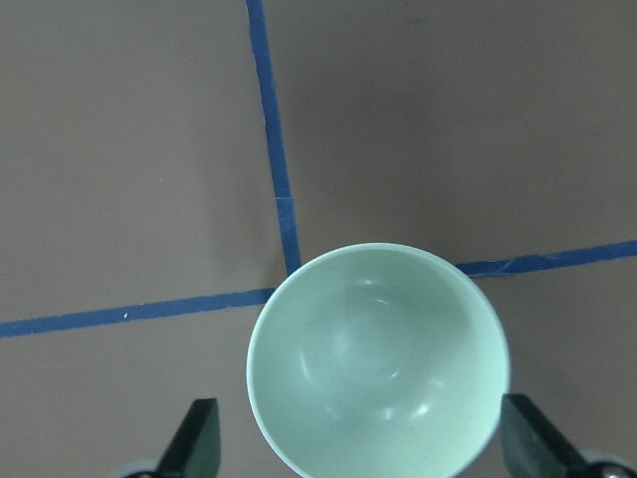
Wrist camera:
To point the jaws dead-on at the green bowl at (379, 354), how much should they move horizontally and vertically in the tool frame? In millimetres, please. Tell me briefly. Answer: Move the gripper 22 millimetres right and 24 millimetres down.
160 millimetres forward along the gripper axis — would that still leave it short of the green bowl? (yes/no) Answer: no
